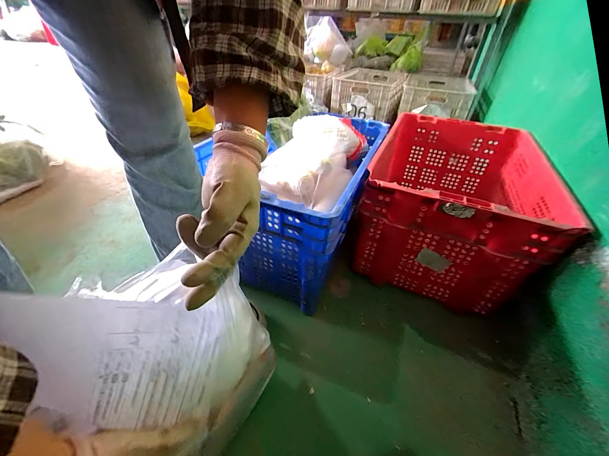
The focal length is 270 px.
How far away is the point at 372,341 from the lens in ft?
1.969

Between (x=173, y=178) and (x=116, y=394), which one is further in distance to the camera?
(x=173, y=178)

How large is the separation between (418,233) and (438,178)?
0.557 meters

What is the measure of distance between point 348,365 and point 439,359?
0.662 feet

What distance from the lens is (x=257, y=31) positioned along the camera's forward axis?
0.815ft

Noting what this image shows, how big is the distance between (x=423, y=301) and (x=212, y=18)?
693 mm

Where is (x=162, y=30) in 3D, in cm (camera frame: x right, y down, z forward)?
(-17.3, -24.2, 33.1)

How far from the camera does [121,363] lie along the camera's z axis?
8.93 inches

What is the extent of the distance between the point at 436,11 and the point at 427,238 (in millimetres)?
1412

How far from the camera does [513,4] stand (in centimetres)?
135.3

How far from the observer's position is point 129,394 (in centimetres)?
23.5

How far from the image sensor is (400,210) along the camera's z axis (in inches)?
22.11

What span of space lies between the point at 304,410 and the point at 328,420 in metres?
0.046

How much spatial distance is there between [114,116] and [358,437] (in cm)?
61.7

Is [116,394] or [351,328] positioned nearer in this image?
[116,394]

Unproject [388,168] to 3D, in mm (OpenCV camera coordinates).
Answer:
(311, -220, 1003)

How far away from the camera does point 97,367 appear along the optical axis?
0.218 m

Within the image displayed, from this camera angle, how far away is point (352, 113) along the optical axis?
1682 millimetres

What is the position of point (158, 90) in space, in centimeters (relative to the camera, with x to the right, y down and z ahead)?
(-18.1, -17.1, 33.4)

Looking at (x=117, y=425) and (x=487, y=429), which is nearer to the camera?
(x=117, y=425)

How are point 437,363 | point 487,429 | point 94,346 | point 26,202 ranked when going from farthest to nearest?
1. point 26,202
2. point 437,363
3. point 487,429
4. point 94,346

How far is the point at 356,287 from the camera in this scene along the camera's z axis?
73.0 centimetres

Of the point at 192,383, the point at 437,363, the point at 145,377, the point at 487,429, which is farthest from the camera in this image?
the point at 437,363
